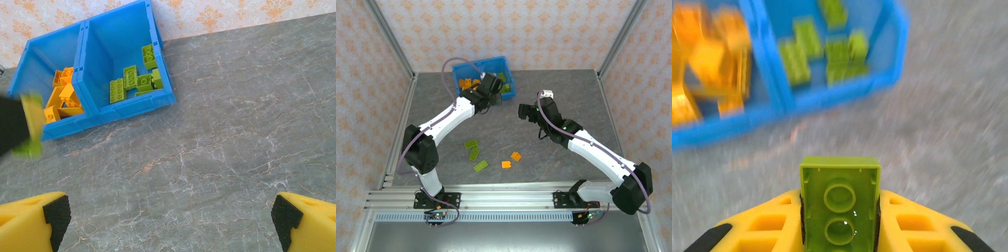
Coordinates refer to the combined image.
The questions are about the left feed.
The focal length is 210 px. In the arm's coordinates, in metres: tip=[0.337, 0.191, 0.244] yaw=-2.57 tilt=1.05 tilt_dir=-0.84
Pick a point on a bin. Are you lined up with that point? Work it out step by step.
Bin: pixel (126, 107)
Where the gripper would land if lowered vertically: (216, 238)
Error right in the picture ≈ -0.133 m
Error up in the picture ≈ 0.209 m
Picture right, in the arm's axes = (cos(yaw), sin(yaw)) = (cos(-2.57), sin(-2.57)) = (-0.841, -0.541)
Picture up, in the arm's axes = (-sin(yaw), cos(yaw)) = (0.541, -0.841)
Move = error right * picture right + error up * picture up = -0.133 * (-0.841, -0.541) + 0.209 * (0.541, -0.841) = (0.225, -0.104) m
Target = tip + move = (0.337, 0.191) + (0.225, -0.104) = (0.562, 0.087) m
Length of the move = sqrt(0.225^2 + (-0.104)^2) = 0.248 m
Lined up (within 0.02 m)? 0.248 >= 0.02, so no
